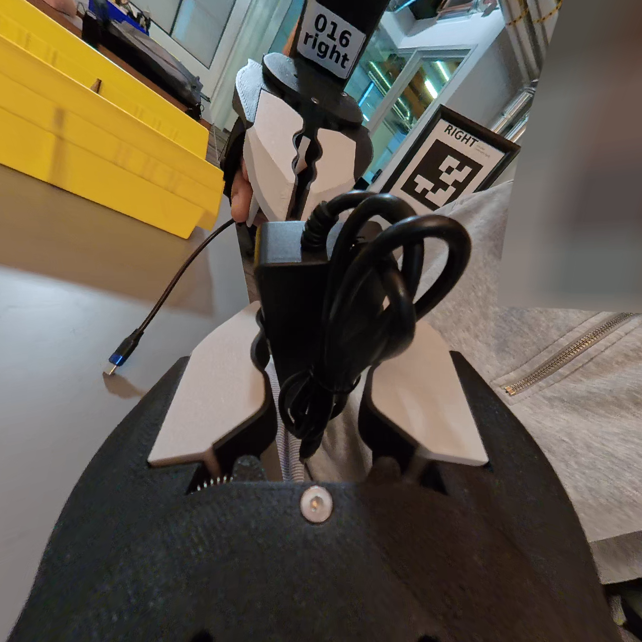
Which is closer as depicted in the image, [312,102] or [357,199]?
[357,199]

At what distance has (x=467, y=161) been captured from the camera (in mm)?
711

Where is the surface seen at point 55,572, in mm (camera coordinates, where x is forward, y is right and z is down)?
(45, -45, 42)

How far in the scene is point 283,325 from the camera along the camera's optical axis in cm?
10.2

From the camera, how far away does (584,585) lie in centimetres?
4.4

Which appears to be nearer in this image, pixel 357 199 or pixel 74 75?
pixel 357 199

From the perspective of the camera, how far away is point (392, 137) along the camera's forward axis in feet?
14.483

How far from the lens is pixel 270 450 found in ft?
0.694

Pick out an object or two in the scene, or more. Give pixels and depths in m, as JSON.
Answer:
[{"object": "black USB hub", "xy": [296, 296], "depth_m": 0.091}, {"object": "table", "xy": [69, 296], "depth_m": 0.200}, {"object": "framed black-and-white marker card", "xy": [448, 167], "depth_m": 0.731}, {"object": "blue-collared connector", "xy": [120, 360], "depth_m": 0.181}]

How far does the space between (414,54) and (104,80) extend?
4.116 meters

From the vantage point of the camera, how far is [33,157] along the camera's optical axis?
25.0 cm

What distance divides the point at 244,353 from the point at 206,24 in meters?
7.076

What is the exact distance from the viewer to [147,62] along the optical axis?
1142 mm

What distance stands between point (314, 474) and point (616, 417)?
234 millimetres

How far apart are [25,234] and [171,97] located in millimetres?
1478

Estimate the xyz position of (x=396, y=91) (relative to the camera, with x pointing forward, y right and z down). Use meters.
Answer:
(3.344, 0.940, -2.850)

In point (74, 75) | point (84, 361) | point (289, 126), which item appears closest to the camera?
point (289, 126)

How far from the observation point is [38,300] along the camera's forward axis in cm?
18.4
